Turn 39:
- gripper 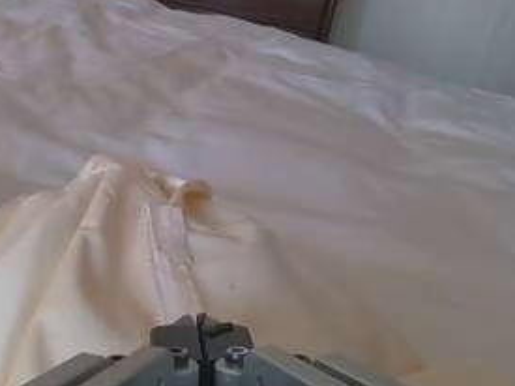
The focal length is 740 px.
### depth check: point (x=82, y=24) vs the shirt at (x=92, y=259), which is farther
Point (x=82, y=24)

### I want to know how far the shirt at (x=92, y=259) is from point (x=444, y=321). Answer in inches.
11.4 inches

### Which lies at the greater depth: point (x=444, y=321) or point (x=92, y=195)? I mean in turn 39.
Point (x=444, y=321)

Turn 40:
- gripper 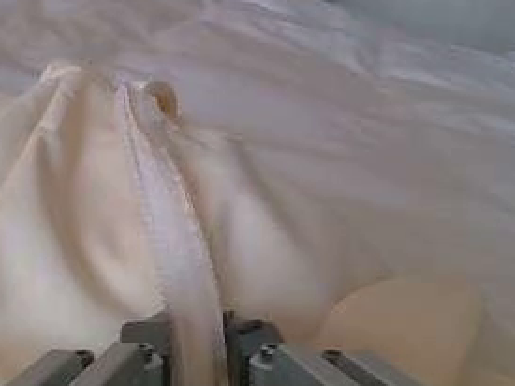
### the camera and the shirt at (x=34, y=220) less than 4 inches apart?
No

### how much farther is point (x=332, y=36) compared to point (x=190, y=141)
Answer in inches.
34.4 inches

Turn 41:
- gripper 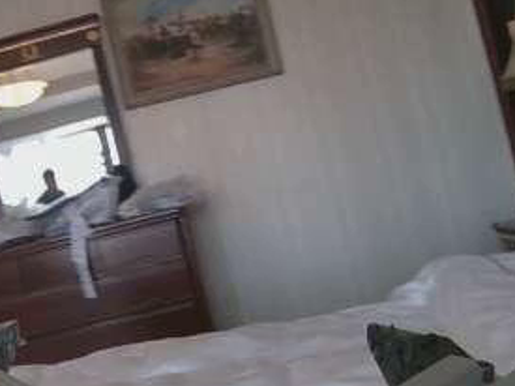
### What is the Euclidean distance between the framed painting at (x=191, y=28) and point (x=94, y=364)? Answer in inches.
92.9 inches

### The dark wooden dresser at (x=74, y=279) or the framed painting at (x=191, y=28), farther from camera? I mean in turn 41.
The framed painting

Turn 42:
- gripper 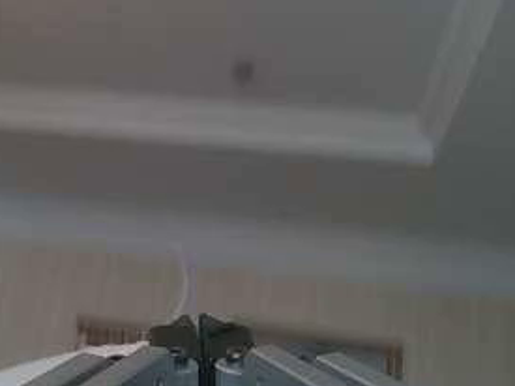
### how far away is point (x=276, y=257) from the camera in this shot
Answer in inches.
150.5 inches

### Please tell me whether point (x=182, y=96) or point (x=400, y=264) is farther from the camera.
Point (x=400, y=264)

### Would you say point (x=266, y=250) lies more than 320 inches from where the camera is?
No

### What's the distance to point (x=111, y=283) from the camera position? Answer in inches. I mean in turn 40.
8.7 inches

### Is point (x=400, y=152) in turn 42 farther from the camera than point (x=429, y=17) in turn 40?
No

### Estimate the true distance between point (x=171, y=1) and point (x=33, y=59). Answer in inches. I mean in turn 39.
91.9 inches

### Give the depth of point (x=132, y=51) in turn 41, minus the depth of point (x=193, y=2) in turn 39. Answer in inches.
19.5 inches

